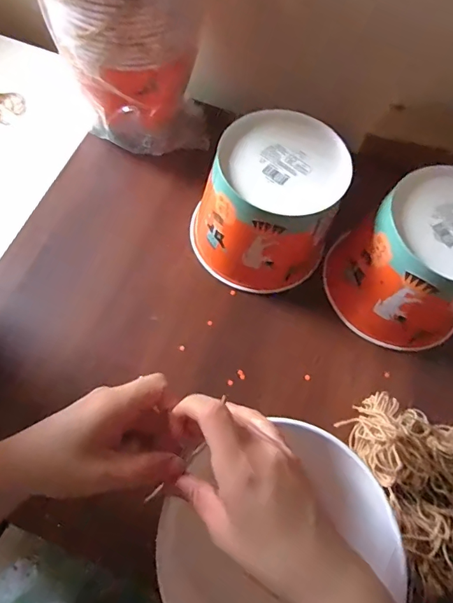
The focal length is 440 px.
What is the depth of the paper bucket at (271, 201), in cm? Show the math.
Opposite edges: (304, 113), (239, 290)
Physical span ≈ 20.8 cm
Span in the image = √((304 - 239)² + (290 - 113)²) = 189 px
Distance from the camera = focal length · physical span / span in the image = 440 · 20.8 / 189 = 48.4 cm
